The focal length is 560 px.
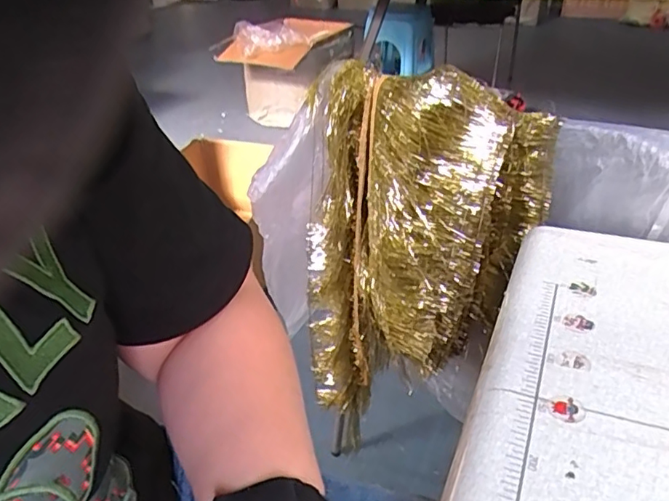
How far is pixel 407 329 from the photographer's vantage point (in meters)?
0.734

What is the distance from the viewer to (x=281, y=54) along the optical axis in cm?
243.7

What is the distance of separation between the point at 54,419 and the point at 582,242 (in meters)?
0.500

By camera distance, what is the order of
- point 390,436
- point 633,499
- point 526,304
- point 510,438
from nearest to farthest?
point 633,499, point 510,438, point 526,304, point 390,436

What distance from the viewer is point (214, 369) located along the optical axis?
1.071ft

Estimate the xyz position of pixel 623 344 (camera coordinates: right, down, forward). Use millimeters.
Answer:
(226, 74, 440)

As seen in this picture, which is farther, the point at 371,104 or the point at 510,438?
the point at 371,104

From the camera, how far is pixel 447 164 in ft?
1.977

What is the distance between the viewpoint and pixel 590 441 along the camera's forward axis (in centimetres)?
36.7

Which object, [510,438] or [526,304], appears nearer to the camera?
[510,438]

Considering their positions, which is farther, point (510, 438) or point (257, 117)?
point (257, 117)

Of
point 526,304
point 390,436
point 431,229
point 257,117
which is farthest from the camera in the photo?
point 257,117

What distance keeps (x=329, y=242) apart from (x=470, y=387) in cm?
29.2

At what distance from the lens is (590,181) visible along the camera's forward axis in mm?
563

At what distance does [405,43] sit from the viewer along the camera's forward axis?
2.583m

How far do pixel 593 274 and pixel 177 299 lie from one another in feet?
1.254

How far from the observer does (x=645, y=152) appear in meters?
0.521

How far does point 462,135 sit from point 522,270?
0.511 feet

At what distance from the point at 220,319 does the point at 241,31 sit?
2.495 meters

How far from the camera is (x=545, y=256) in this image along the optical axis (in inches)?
21.68

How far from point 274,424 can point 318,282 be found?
568mm

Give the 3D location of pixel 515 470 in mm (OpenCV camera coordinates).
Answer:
(114, 139, 353)

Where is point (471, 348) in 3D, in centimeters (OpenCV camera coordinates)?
(18.0, 13.0, 74.0)
